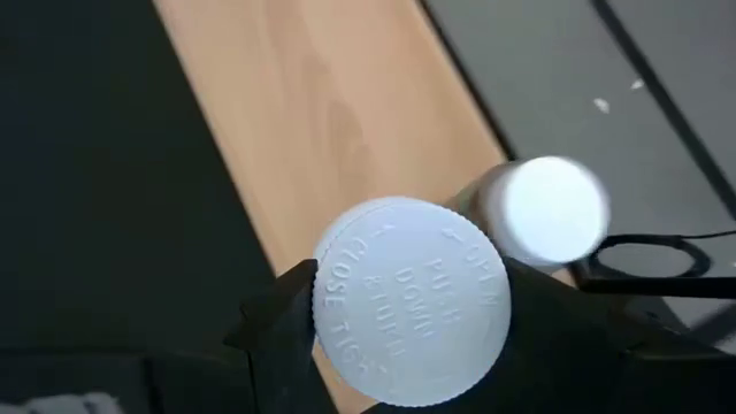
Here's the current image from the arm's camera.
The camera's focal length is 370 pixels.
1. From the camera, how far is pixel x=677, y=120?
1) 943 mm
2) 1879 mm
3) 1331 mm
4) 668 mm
3
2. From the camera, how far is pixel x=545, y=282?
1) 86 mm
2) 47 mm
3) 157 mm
1
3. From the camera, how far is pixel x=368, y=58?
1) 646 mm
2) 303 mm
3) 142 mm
2
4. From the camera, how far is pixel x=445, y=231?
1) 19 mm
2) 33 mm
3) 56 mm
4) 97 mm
4
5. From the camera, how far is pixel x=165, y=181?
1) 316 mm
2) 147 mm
1
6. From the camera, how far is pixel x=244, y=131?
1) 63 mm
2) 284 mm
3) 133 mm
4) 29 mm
2
